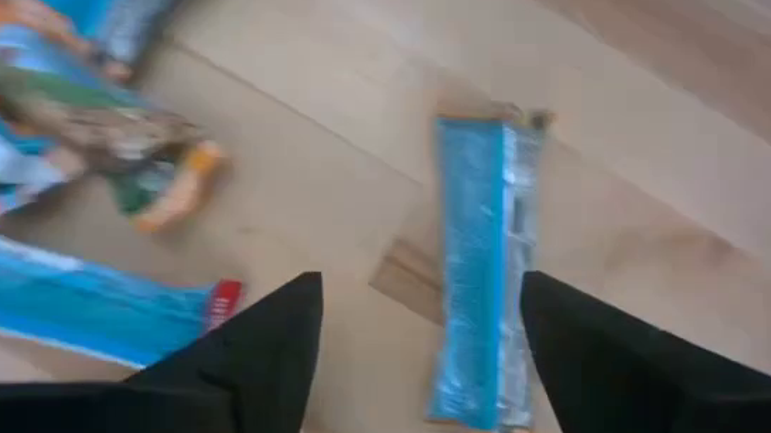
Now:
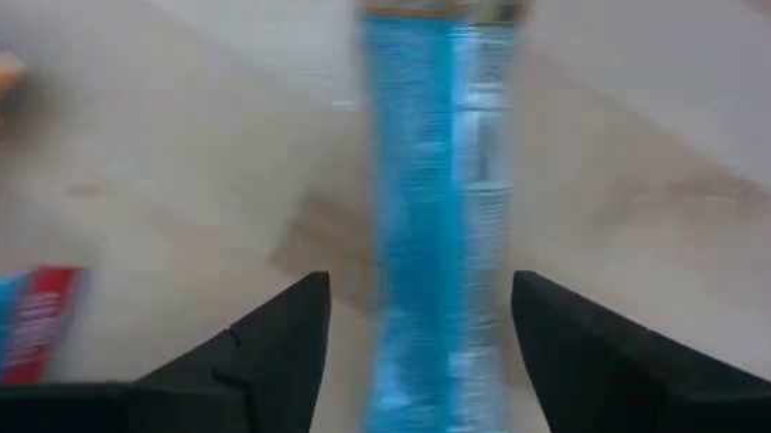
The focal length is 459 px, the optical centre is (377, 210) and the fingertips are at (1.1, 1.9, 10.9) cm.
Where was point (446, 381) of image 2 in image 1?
[492, 370]
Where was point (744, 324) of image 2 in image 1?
[719, 345]
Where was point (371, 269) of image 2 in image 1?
[440, 293]
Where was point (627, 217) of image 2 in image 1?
[626, 262]
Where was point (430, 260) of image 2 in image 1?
[482, 285]
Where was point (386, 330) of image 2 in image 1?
[450, 334]
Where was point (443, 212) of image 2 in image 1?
[492, 256]
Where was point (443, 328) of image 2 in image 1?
[492, 334]
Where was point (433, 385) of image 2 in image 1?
[483, 373]
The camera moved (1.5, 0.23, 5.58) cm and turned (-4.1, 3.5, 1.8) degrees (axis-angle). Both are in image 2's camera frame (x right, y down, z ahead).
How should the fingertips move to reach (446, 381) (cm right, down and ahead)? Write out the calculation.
Match in image 1: (492, 370)
Lens distortion: small
Without the rotation = (492, 370) rotated by (4.1, -3.5, -1.8) degrees = (465, 329)
Disparity in y = 329 - 381 = -52 px
Pixels from centre = 329 - 210 = 119 px
Depth = (focal length * move down - pixels from centre * move ahead) / disparity = (459 * 0.23 - 119 * 5.58) / (-52) = (105.57 - 664.02) / (-52) = -558.45 / (-52) = 10.7 cm
Right of the camera = (x - centre x) * depth / focal length = (446 - 377) * 10.7 / 459 = 1.6 cm
Down from the camera = (y - centre y) * depth / focal length = (381 - 210) * 10.7 / 459 = 4.0 cm
Offset = (right, down, depth) - fingertips = (1.6, 4.0, 10.7) - (1.1, 1.9, 10.9) = (0.5, 2.1, -0.2) cm
Between the fingers? no
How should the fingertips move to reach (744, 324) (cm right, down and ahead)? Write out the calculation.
Match in image 1: (719, 345)
Lens distortion: small
Without the rotation = (719, 345) rotated by (4.1, -3.5, -1.8) degrees = (675, 296)
Disparity in x = 675 - 744 = -69 px
Pixels from centre = 675 - 377 = 298 px
Depth = (focal length * move right - pixels from centre * move ahead) / disparity = (459 * 1.5 - 298 * 5.58) / (-69) = (688.5 - 1662.84) / (-69) = -974.34 / (-69) = 14.1 cm
Right of the camera ≈ 11.5 cm
Down from the camera ≈ 3.5 cm
Offset = (right, down, depth) - fingertips = (11.5, 3.5, 14.1) - (1.1, 1.9, 10.9) = (10.4, 1.6, 3.2) cm
Between the fingers? no
